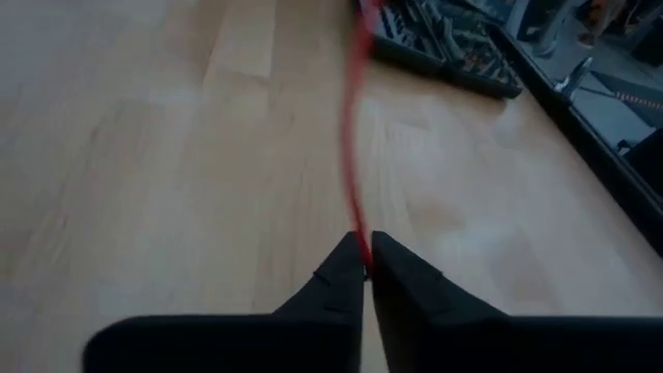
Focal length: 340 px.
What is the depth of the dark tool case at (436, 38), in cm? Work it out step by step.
True span ≈ 15.0 cm
Edge pixels: (378, 19), (506, 61)
Span in pixels = √((506 - 378)² + (61 - 19)²) = 135 px
Distance from the camera = focal length × true span / span in pixels = 340 × 15.0 / 135 = 37.8 cm
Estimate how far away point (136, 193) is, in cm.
15.4
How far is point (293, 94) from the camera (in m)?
0.241
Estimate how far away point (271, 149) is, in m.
0.198
